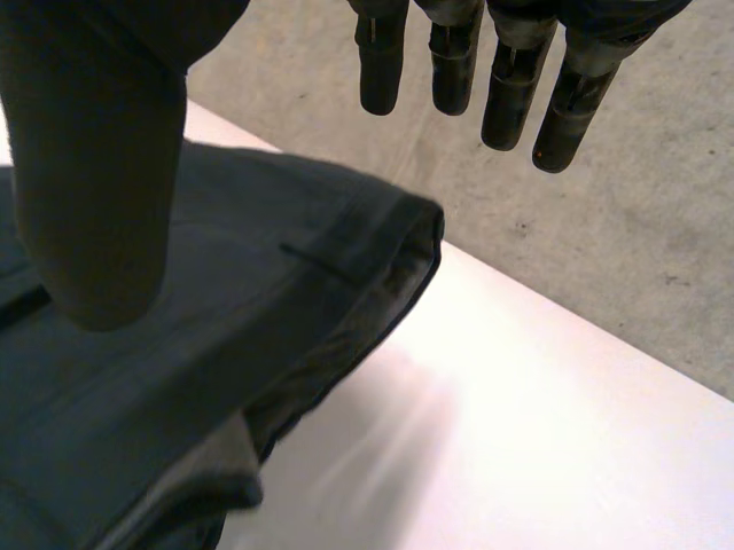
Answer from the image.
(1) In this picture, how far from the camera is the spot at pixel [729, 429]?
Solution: 53.4 cm
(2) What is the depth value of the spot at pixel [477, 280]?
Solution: 62.8 cm
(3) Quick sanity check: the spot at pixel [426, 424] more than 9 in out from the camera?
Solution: yes
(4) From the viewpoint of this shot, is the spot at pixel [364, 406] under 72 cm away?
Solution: yes
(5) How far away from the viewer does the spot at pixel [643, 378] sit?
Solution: 55.8 cm
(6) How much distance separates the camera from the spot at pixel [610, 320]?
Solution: 64.5 cm
